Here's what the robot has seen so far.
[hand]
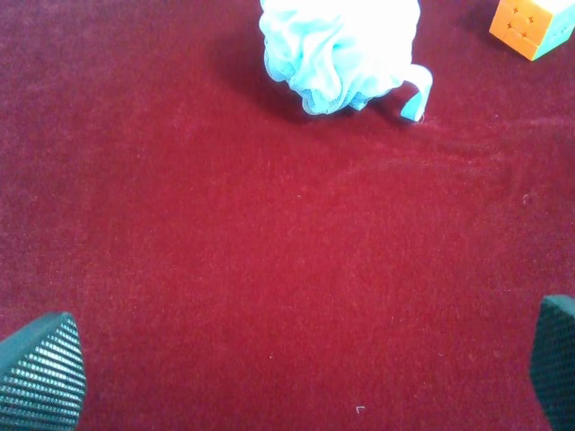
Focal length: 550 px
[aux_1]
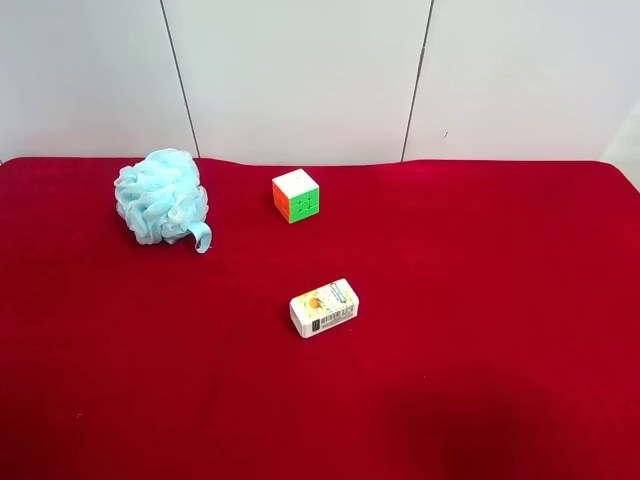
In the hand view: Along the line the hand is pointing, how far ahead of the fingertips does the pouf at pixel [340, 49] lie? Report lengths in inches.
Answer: Roughly 14.4 inches.
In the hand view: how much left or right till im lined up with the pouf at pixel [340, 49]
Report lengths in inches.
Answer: Estimate: 1.7 inches right.
